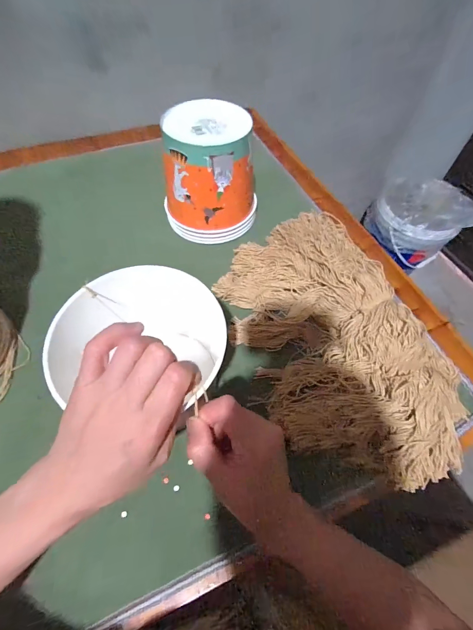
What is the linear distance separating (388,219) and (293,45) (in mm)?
629

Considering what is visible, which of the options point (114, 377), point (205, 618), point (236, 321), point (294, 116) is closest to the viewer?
point (114, 377)

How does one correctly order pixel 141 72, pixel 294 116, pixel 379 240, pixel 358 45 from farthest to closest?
pixel 379 240, pixel 294 116, pixel 358 45, pixel 141 72

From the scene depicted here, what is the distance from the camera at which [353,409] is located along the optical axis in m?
0.333

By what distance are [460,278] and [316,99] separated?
0.970m

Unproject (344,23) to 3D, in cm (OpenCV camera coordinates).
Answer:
(30.5, -82.0, 83.8)

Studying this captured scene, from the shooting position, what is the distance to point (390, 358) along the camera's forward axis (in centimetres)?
34.9

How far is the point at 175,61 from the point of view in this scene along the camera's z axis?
0.658 metres

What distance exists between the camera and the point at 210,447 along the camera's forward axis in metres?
0.239

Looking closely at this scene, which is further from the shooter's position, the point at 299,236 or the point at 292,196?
the point at 292,196

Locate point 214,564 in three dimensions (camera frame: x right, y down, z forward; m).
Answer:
(-0.022, 0.255, 0.304)

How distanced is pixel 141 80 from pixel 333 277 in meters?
0.628

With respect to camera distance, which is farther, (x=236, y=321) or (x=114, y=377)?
(x=236, y=321)

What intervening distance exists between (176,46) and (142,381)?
768 millimetres

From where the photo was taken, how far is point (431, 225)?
102.7 centimetres

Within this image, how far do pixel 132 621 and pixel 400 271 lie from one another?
1.826 ft

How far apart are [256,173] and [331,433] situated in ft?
1.823

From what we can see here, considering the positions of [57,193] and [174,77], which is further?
[174,77]

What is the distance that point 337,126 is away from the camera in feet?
3.394

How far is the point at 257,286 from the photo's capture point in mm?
424

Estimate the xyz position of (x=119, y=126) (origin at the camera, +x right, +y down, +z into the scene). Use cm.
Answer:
(-26.6, -42.7, 67.3)

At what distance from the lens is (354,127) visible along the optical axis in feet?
3.400

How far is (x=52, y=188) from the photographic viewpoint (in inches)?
22.70
